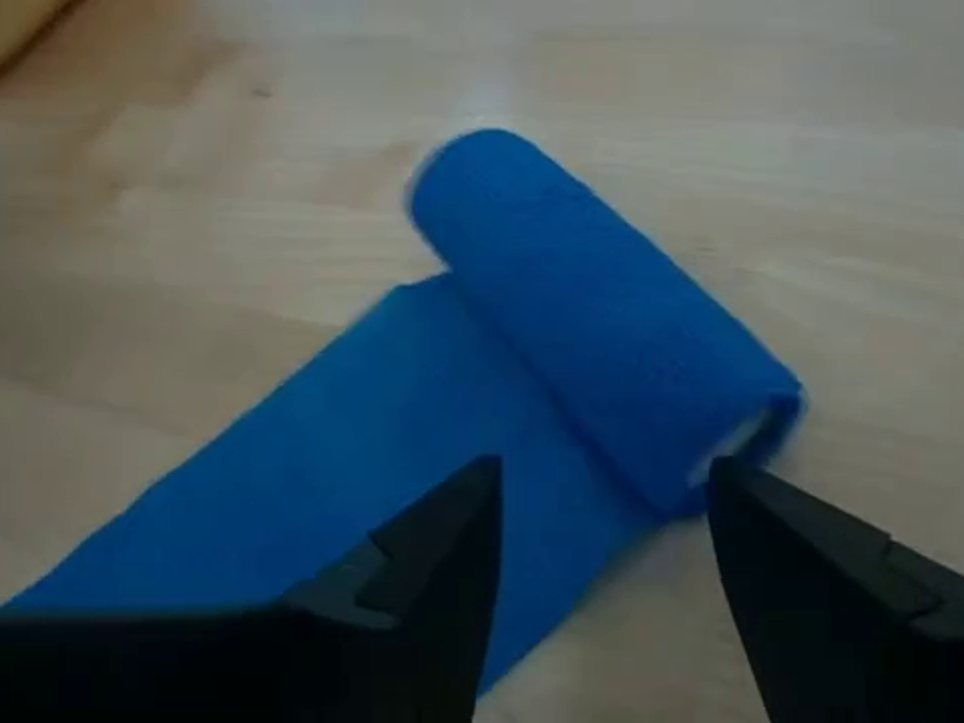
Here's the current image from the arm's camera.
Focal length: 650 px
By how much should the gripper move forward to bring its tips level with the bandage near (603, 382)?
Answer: Approximately 2.2 centimeters.
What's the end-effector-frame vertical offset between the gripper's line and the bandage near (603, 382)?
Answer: Up 0.8 centimeters.
